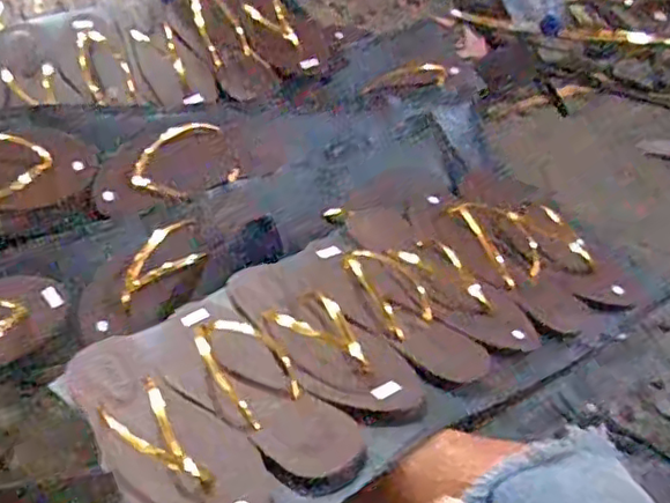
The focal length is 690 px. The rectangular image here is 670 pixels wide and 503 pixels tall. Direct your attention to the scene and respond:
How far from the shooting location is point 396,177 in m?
0.883

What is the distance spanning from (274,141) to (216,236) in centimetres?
16.0

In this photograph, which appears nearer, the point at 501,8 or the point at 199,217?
the point at 199,217

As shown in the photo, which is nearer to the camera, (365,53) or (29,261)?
(29,261)

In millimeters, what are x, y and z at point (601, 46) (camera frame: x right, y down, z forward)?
(436, -336, 1162)

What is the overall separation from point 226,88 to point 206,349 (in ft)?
1.463

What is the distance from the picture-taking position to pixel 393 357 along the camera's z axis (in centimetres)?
62.4

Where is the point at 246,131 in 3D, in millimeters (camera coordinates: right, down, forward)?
(-115, -156, 900)

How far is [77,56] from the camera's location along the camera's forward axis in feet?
2.882

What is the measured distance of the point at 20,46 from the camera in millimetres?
888

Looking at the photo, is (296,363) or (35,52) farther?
(35,52)

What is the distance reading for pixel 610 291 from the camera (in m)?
0.787

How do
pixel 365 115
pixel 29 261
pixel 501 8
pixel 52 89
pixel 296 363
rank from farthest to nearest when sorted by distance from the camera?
1. pixel 501 8
2. pixel 365 115
3. pixel 52 89
4. pixel 29 261
5. pixel 296 363

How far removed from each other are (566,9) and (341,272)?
686mm

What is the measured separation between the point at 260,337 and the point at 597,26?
35.08 inches

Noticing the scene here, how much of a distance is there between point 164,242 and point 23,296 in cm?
16.6

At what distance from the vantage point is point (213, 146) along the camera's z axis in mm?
873

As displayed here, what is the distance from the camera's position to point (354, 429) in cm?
56.9

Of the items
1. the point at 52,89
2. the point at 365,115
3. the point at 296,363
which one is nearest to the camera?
the point at 296,363

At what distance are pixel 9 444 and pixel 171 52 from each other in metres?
0.515

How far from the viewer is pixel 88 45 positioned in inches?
34.93

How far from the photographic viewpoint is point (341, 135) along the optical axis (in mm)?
922

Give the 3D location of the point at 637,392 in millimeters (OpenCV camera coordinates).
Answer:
(329, 154, 775)
